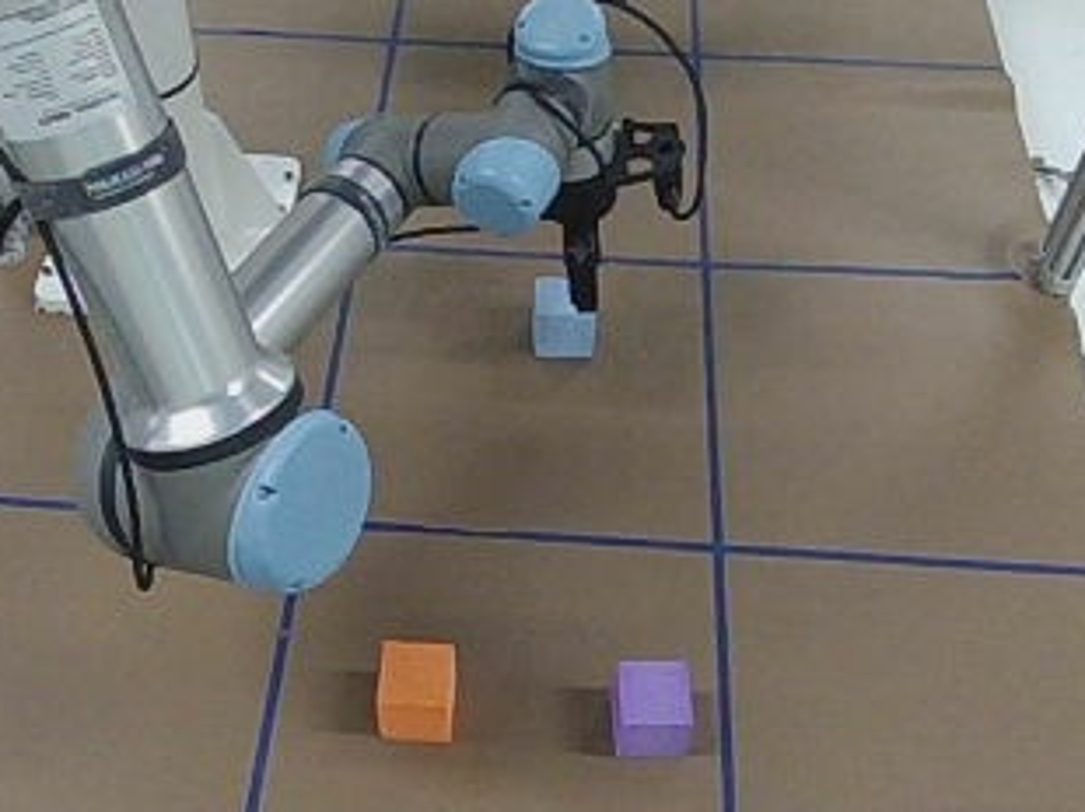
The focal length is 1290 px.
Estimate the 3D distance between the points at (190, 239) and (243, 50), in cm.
110.1
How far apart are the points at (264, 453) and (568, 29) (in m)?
0.48
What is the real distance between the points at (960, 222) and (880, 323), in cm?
20.3
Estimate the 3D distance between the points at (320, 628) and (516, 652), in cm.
18.0
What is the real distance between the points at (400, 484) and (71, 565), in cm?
32.2
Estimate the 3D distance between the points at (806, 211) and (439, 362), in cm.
49.0
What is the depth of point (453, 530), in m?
1.25
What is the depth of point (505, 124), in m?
1.02
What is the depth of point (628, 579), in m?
1.22
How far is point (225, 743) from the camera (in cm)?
111.5
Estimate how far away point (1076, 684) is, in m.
1.15
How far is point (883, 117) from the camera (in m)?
1.62
